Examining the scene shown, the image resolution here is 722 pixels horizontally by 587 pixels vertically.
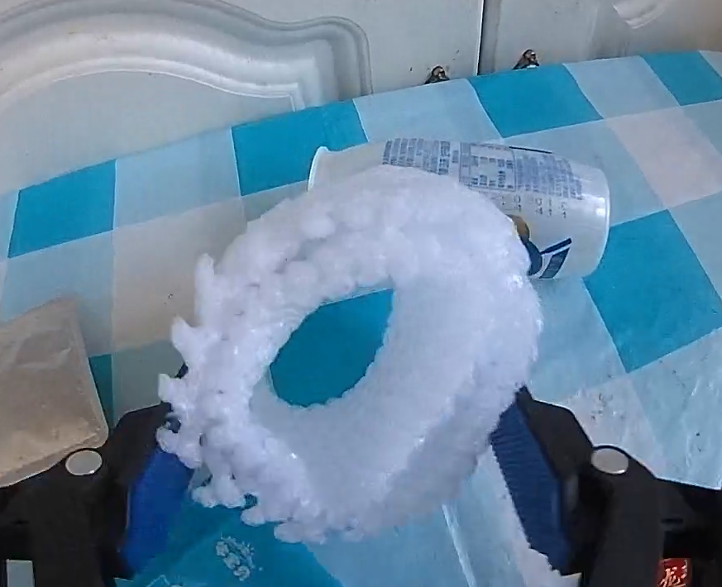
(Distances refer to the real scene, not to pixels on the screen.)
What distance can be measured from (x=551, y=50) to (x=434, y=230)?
0.212 meters

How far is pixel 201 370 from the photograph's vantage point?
8.2 centimetres

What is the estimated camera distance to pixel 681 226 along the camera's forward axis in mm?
181

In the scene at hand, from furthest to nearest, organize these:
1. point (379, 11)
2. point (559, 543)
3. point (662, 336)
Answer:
point (379, 11) → point (662, 336) → point (559, 543)

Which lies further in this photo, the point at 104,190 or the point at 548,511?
the point at 104,190

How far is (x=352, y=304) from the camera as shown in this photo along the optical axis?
17.2 centimetres

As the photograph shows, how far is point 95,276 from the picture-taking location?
0.598ft

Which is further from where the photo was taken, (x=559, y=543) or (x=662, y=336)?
(x=662, y=336)

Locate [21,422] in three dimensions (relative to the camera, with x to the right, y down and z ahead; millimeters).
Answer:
(-118, 49, 145)

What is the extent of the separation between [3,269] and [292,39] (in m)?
0.165

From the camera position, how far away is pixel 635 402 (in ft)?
0.491

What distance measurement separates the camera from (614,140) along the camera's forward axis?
20.5 centimetres

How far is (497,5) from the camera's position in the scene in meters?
0.205

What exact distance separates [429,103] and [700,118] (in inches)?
5.86

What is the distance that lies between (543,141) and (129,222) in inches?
7.17

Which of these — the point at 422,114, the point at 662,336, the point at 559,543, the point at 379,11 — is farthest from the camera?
the point at 422,114

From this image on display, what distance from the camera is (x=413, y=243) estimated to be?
0.084 meters

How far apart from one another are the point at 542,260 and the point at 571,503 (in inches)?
3.46

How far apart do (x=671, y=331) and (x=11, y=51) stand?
27.8 centimetres

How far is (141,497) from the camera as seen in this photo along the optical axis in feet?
0.242

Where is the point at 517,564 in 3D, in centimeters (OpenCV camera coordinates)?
(4.6, 8.1, 12.9)

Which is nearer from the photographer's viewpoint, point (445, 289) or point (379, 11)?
point (445, 289)

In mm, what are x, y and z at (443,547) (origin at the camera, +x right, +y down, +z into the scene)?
(24, 75, 133)
